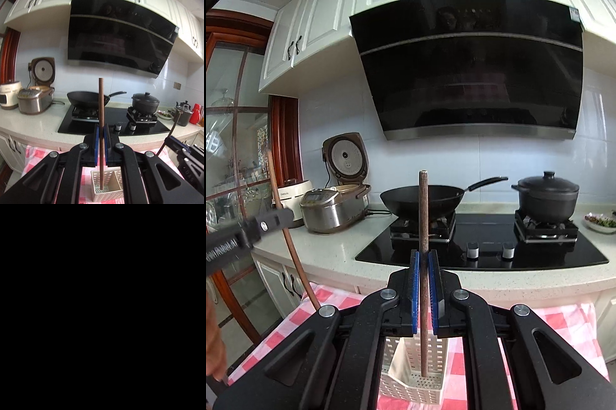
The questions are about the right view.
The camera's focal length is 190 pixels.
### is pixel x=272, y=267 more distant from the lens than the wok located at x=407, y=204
yes

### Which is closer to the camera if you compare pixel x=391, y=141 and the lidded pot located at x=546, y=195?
the lidded pot located at x=546, y=195

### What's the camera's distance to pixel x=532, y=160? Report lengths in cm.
about 79.5cm

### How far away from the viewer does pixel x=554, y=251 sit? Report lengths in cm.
about 46.7cm

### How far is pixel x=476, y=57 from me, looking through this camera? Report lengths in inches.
about 21.0in

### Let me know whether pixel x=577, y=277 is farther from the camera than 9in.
yes

